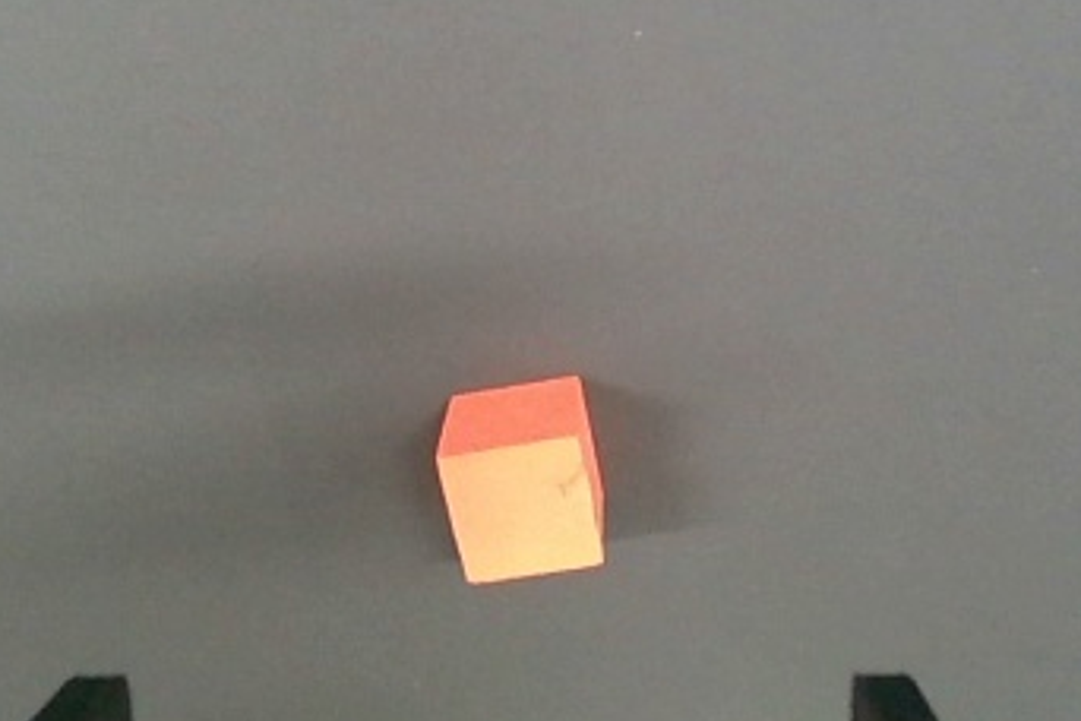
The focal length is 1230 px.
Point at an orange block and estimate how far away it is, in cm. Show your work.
Location: (516, 456)
Endpoints: (506, 390), (535, 574)
Size in pixels = sqrt((535 - 506)^2 + (574 - 390)^2) = 186 px
Actual size: about 8.1 cm
Distance from the camera = focal length * actual size / size in pixels = 1230 * 8.1 / 186 = 53.6 cm
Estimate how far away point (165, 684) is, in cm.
61.5
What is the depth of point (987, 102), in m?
0.506
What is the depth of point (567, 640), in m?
0.599
